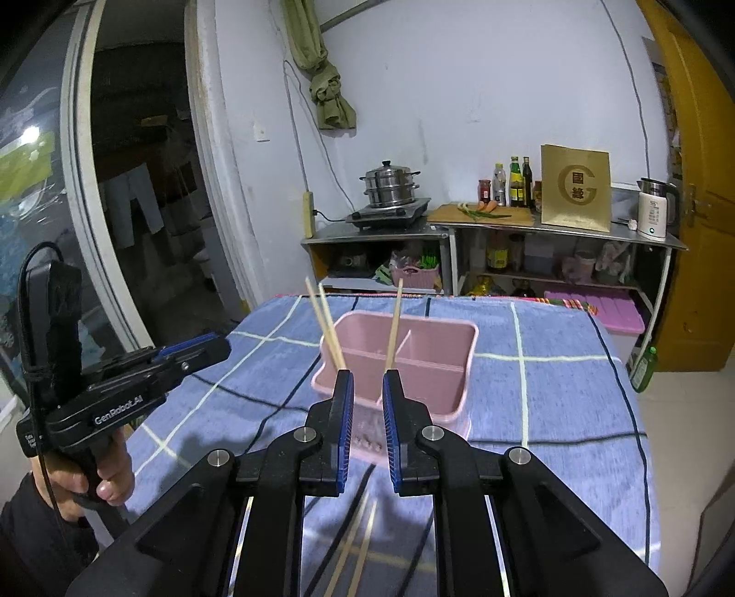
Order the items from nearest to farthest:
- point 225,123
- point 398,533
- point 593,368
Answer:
point 398,533
point 593,368
point 225,123

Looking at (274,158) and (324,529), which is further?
(274,158)

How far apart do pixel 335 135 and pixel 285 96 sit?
46.8 cm

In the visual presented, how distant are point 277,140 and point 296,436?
1.442 meters

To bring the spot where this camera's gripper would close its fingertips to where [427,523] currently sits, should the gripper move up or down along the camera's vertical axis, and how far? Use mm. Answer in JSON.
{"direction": "down", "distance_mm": 171}

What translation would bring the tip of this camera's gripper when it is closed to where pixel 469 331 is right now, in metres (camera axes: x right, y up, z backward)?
(0.098, 0.014, -0.129)

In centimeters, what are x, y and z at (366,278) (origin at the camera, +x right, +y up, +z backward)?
(0.6, 15.8, -147.0)

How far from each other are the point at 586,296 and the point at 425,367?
4.421 feet

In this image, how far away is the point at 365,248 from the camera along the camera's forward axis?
1462 millimetres

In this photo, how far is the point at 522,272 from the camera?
1.298 m

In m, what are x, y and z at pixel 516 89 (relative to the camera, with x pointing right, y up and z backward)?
(0.761, 1.103, -0.948)

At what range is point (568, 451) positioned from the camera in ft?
0.745

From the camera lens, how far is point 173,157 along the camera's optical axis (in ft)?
7.128

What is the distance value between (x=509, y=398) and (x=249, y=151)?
1.302 meters

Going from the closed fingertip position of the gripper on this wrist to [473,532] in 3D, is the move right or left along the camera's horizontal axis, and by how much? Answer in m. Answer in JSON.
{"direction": "right", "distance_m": 0.023}

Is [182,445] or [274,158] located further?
[274,158]

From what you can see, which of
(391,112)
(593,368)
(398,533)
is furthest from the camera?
(391,112)

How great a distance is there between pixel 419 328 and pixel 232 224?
1141 millimetres

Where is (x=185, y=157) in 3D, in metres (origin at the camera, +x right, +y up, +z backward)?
(-1.878, 1.578, -2.195)

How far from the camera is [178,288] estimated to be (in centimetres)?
307.4

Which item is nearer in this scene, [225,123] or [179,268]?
[225,123]

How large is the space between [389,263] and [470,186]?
622 mm

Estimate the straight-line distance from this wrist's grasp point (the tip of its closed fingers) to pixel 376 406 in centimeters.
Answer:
11.2

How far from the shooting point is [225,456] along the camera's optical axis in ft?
0.211

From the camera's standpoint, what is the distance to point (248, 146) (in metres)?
1.034

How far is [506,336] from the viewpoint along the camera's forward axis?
1.417 feet

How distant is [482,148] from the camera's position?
47.76 inches
